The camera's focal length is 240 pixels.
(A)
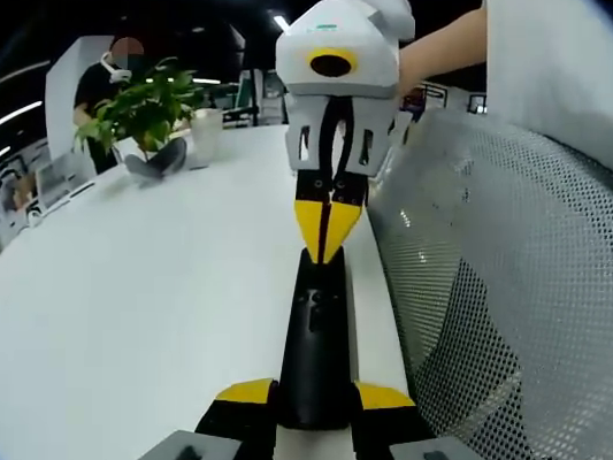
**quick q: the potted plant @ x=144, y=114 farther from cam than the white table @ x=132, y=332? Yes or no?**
yes

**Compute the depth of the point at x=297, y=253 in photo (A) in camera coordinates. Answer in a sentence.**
The point at x=297, y=253 in photo (A) sits 0.237 metres from the camera.

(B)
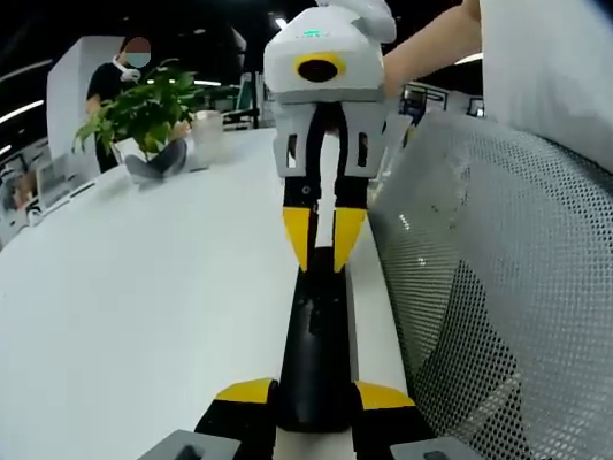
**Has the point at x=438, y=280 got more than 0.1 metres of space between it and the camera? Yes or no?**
yes

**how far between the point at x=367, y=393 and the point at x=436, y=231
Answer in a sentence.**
The segment joining the point at x=367, y=393 and the point at x=436, y=231 has a length of 0.146 metres.

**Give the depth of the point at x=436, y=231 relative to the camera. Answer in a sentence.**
Relative to the camera, the point at x=436, y=231 sits at a depth of 0.182 metres.

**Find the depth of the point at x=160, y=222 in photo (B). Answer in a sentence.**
The z-distance from the camera to the point at x=160, y=222 in photo (B) is 0.316 metres.

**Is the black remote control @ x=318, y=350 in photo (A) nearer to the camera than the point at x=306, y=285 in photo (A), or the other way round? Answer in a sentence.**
For the point at x=306, y=285 in photo (A) versus the black remote control @ x=318, y=350 in photo (A), closer to the camera is the black remote control @ x=318, y=350 in photo (A).

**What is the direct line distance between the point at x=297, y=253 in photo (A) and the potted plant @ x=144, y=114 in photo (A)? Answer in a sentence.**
Measured point to point, the point at x=297, y=253 in photo (A) and the potted plant @ x=144, y=114 in photo (A) are 0.556 metres apart.

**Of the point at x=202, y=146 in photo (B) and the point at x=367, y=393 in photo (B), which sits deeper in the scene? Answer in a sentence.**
In terms of distance to the camera, between the point at x=202, y=146 in photo (B) and the point at x=367, y=393 in photo (B) the larger belongs to the point at x=202, y=146 in photo (B).

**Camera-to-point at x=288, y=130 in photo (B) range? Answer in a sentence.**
The distance from the camera to the point at x=288, y=130 in photo (B) is 0.180 metres.

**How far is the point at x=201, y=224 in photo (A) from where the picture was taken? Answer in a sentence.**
Relative to the camera, the point at x=201, y=224 in photo (A) sits at a depth of 0.298 metres.

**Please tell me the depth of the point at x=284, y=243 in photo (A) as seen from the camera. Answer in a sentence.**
The point at x=284, y=243 in photo (A) appears at a camera distance of 0.253 metres.

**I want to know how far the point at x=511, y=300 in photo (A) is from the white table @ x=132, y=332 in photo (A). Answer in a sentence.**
As the crow flies, the point at x=511, y=300 in photo (A) to the white table @ x=132, y=332 in photo (A) is 0.267 metres.

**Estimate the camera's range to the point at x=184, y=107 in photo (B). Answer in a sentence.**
Relative to the camera, the point at x=184, y=107 in photo (B) sits at a depth of 0.536 metres.

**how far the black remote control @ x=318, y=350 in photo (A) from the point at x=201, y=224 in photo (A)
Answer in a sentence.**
Between the black remote control @ x=318, y=350 in photo (A) and the point at x=201, y=224 in photo (A), the distance is 0.233 metres.

